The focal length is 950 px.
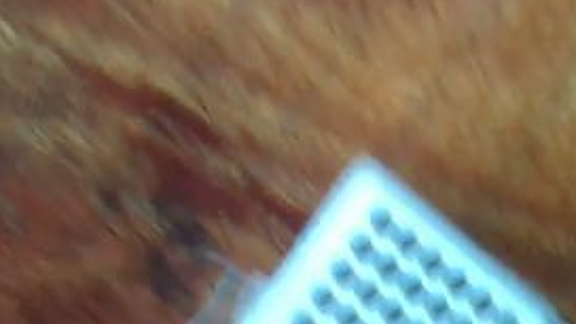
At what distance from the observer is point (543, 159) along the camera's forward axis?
1.197 ft

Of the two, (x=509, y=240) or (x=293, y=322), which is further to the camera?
(x=509, y=240)

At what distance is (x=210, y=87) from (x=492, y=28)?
0.367 feet

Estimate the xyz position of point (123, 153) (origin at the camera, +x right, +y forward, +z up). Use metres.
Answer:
(-0.063, 0.377, 0.003)

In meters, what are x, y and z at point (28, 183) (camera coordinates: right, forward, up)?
(-0.100, 0.380, -0.008)

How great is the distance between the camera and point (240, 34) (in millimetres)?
374

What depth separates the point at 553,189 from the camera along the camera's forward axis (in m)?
0.364

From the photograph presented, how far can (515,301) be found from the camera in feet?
1.016

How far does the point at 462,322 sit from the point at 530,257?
6.7 centimetres

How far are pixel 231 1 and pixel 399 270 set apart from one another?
5.11 inches

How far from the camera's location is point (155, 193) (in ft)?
1.234

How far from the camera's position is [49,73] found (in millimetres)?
379

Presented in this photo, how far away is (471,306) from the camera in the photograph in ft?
1.020

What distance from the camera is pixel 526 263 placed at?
1.196 feet

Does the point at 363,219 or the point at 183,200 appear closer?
the point at 363,219

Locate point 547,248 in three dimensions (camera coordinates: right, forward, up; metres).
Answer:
(0.100, 0.364, -0.034)

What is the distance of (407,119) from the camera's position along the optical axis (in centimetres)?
36.9

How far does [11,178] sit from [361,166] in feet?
0.444

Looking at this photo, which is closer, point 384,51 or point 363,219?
point 363,219

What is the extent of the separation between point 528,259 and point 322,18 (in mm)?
123

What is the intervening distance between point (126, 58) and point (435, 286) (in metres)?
0.152
